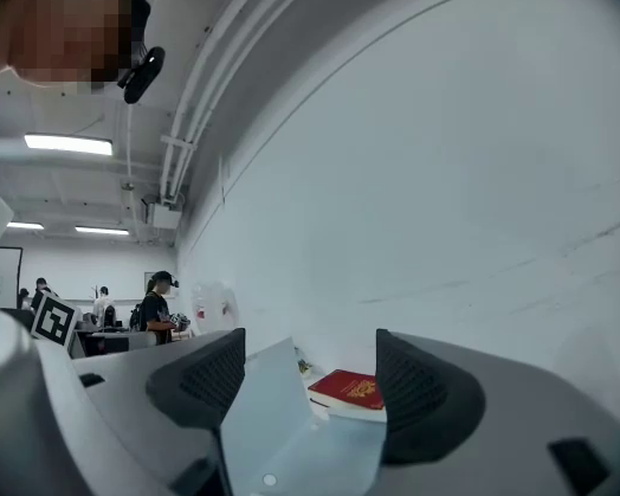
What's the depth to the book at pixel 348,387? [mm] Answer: 489
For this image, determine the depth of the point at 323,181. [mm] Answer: 747
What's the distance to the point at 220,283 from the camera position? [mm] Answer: 1387
